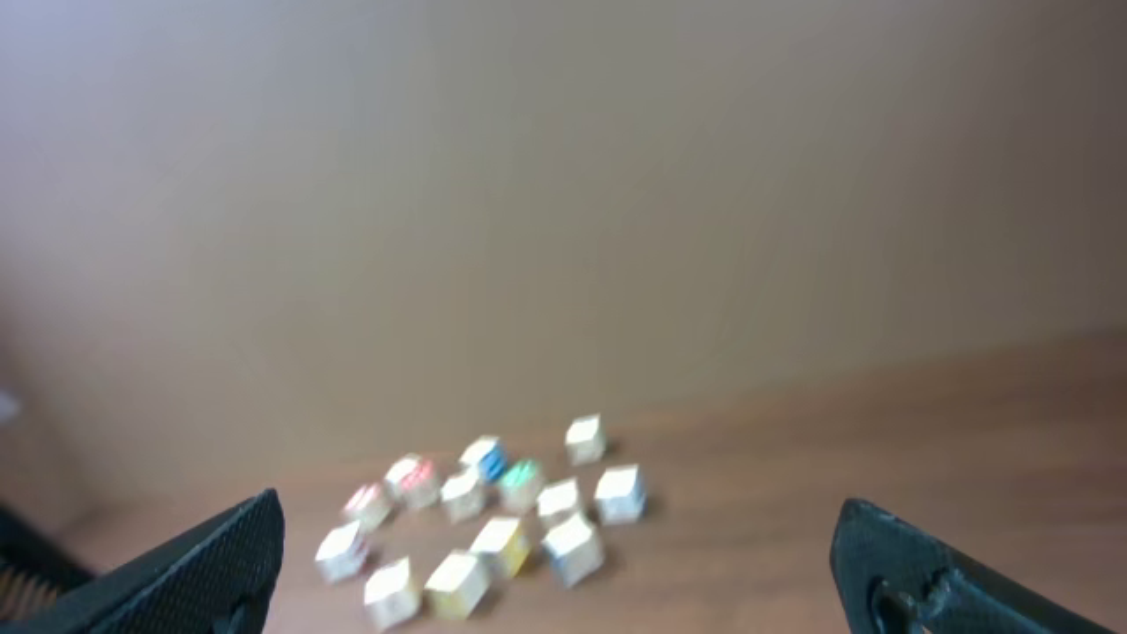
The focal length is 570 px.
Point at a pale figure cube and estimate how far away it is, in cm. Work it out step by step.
Location: (393, 597)
Edges: (365, 606), (416, 583)
Apparent size = sqrt((416 - 365)^2 + (606 - 583)^2) = 56 px
Real size: about 4.0 cm
Depth = focal length * real size / apparent size = 570 * 4.0 / 56 = 40.7 cm
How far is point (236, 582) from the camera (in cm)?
8.2
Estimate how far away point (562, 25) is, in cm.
53.9
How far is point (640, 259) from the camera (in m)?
0.600
